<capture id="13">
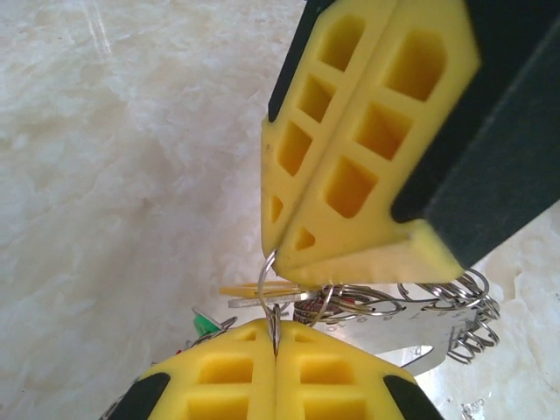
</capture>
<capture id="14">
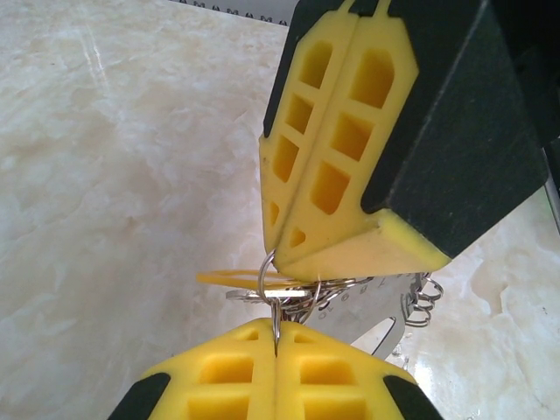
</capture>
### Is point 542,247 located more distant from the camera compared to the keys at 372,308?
Yes

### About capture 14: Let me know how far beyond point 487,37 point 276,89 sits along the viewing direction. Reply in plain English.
The depth gap between point 487,37 and the farther point 276,89 is 4.3 centimeters.

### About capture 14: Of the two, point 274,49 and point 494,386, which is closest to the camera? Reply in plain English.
Looking at point 274,49 and point 494,386, the camera sits closer to point 494,386.

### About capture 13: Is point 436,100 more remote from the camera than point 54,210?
No

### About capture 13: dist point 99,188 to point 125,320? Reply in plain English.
From point 99,188 to point 125,320 it is 11.3 centimeters.

